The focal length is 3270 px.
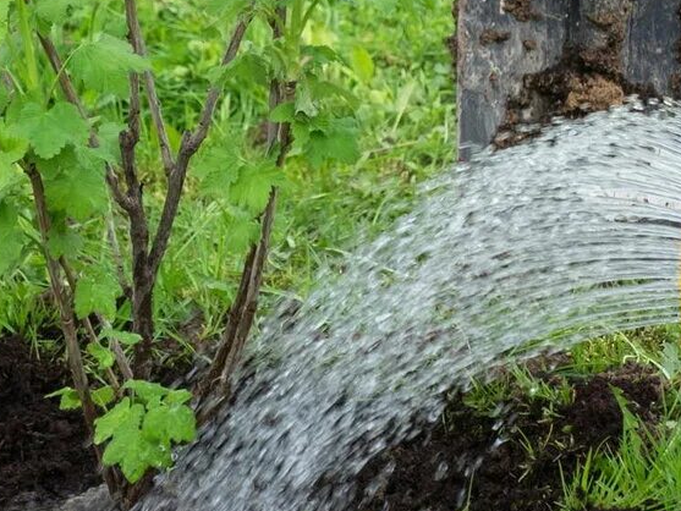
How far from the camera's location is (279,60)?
458cm

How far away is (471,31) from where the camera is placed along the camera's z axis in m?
6.18

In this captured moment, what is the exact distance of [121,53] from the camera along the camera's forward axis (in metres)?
4.26

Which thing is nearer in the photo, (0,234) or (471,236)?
(0,234)

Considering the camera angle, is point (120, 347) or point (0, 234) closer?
point (0, 234)

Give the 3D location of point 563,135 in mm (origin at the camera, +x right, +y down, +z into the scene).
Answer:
(404, -219, 5942)

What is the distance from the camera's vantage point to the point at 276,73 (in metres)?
4.58

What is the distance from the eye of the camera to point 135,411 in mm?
4795

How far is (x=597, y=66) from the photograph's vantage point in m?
6.05

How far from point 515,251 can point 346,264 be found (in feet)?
2.14

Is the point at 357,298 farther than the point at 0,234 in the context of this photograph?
Yes

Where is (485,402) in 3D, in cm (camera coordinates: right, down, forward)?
(24, 24, 545)

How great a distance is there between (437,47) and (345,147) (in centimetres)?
313

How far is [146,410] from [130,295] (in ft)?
2.20

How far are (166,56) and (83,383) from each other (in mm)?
2703

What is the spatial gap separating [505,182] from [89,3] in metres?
1.53

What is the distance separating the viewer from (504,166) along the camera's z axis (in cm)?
598

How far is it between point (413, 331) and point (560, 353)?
33cm

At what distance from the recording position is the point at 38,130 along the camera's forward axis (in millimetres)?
4124

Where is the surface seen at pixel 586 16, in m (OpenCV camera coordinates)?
(0.45, -0.44, 6.05)

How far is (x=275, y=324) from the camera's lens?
5.81 metres
